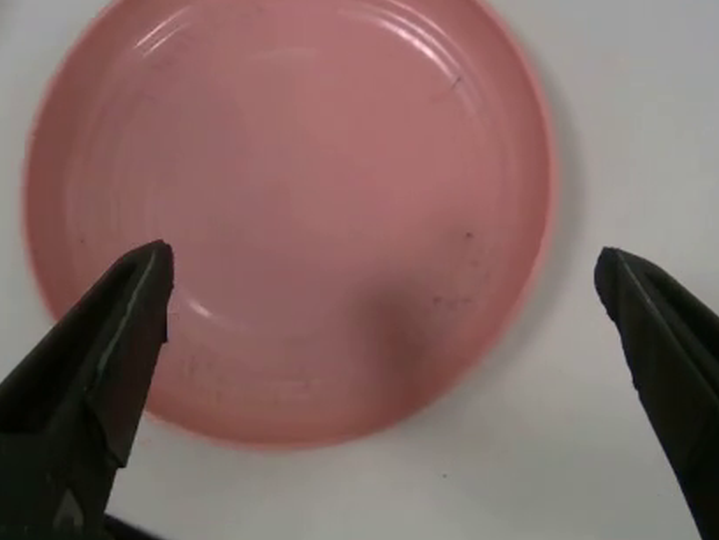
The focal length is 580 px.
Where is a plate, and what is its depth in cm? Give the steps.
Location: (296, 190)
Endpoints: (25, 204), (551, 204)
Span in the image = 551 − 25 = 526 px
True span ≈ 19.3 cm
Depth = focal length × true span / span in the image = 580 × 19.3 / 526 = 21.3 cm
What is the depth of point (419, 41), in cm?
23.0
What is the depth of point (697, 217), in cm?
22.6
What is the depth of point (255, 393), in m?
0.22
